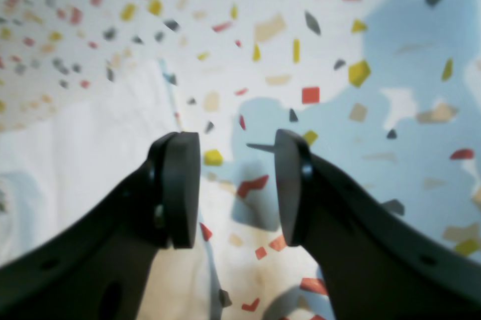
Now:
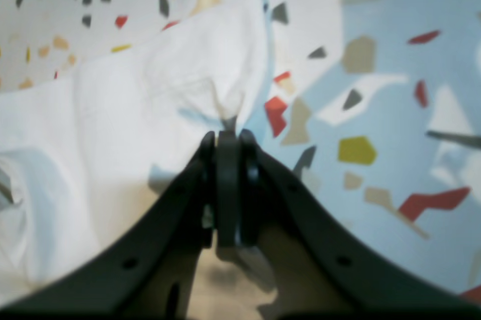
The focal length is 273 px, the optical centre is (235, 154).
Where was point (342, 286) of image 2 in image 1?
on the gripper
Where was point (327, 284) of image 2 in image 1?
on the gripper
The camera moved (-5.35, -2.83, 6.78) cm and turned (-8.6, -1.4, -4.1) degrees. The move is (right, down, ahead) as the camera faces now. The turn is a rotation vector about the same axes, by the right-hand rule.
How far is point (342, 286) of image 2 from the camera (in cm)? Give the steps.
Match in image 1: it moves with the camera, so can't triangulate
Depth by eye ≈ 5.1 cm
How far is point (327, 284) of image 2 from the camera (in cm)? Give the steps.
Match in image 1: it moves with the camera, so can't triangulate
Depth by eye ≈ 5.3 cm
